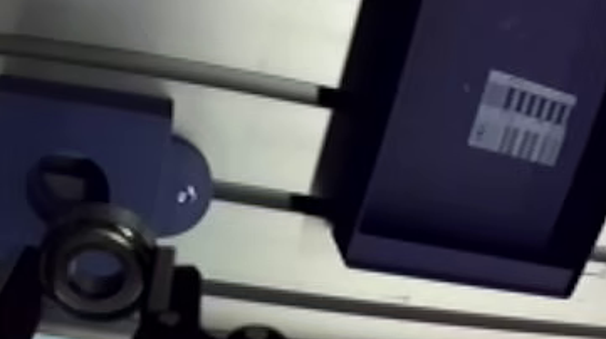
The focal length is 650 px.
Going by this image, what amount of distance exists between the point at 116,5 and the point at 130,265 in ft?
0.40

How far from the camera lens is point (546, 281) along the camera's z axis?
0.30 m

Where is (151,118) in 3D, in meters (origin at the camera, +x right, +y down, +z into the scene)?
(-0.057, -0.020, 0.238)

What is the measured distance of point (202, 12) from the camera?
250 millimetres

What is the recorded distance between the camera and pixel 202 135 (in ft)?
0.89

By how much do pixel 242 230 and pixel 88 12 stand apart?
0.12 meters

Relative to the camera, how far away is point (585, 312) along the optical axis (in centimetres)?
34.6

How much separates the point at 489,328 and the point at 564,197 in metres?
0.09

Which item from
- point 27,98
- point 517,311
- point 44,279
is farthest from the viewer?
point 517,311

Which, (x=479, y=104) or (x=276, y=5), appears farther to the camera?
(x=479, y=104)

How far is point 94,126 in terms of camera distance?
9.26 inches

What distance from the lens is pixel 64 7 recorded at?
9.41 inches

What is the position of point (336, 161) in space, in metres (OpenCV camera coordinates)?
(0.015, -0.003, 0.283)

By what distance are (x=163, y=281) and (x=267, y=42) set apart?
0.13 m

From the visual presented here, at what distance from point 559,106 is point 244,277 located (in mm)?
170

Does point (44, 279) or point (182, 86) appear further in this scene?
point (182, 86)

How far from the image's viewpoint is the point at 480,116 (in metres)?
0.28

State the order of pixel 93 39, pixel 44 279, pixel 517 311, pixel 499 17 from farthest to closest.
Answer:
1. pixel 517 311
2. pixel 499 17
3. pixel 93 39
4. pixel 44 279

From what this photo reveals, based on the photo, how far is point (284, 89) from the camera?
10.89 inches

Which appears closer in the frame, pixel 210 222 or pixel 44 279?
pixel 44 279

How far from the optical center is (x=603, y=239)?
0.33m

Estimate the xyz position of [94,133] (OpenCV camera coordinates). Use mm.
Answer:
(-79, -14, 236)
